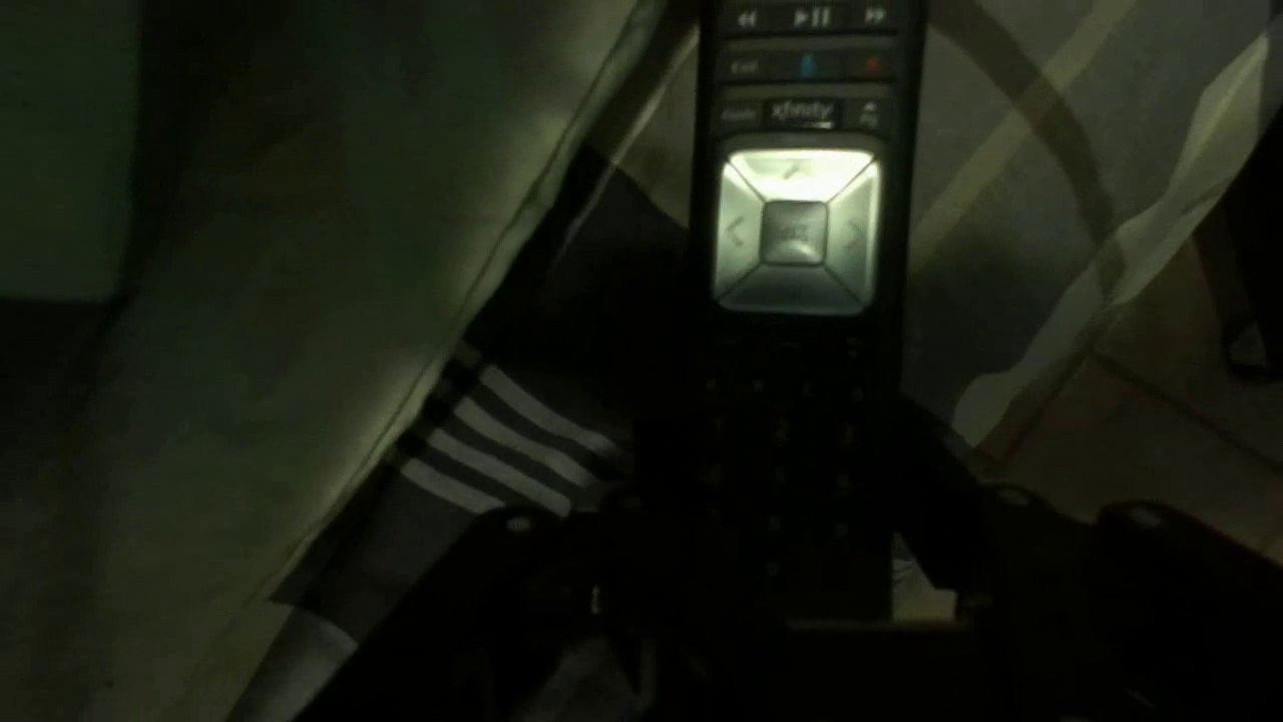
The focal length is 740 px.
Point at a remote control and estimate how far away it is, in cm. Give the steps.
Location: (797, 242)
Edges: (684, 301), (900, 314)
Apparent size = sqrt((900 - 684)^2 + (314 - 301)^2) = 216 px
Real size: about 4.1 cm
Depth = focal length * real size / apparent size = 740 * 4.1 / 216 = 14.0 cm
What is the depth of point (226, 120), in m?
0.12
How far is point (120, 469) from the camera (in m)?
0.14
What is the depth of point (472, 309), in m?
0.15
